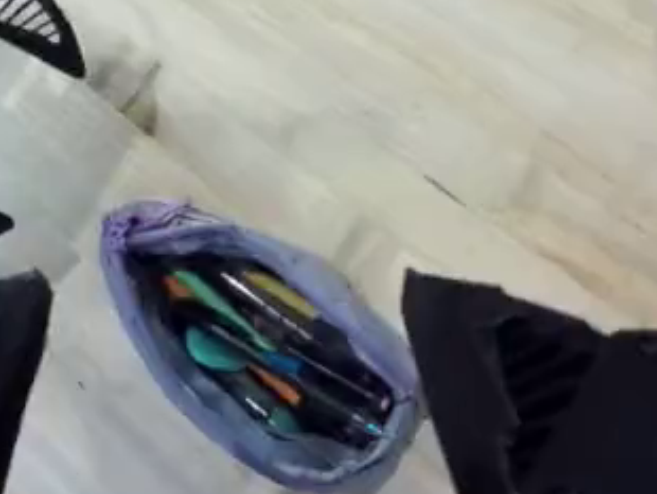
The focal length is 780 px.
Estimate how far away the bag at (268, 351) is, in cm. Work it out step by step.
Physical size: about 21.8 cm
Edges: (123, 206), (392, 474)
Size in the image = sqrt((392 - 123)^2 + (474 - 206)^2) = 380 px
Depth = focal length * physical size / size in the image = 780 * 21.8 / 380 = 44.7 cm
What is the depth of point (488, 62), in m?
0.49
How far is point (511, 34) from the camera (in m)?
0.49
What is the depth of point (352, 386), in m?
0.43
